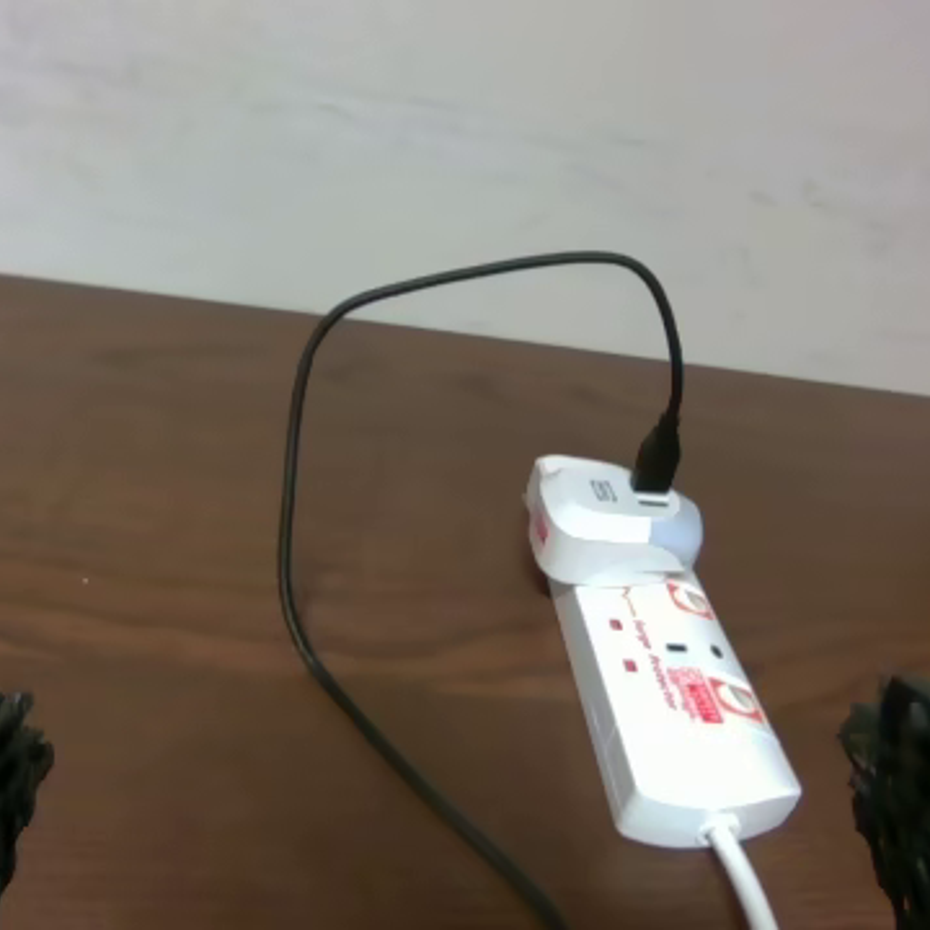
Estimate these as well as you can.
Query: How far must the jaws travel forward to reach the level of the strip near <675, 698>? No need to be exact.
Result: 0.16 meters
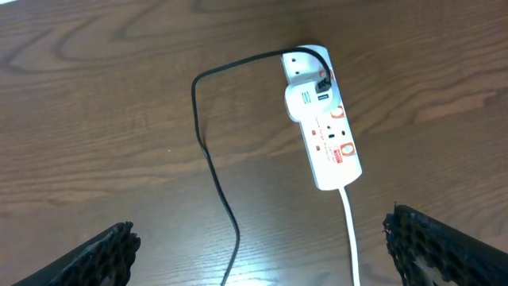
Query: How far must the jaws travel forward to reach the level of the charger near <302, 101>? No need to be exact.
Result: 0.25 meters
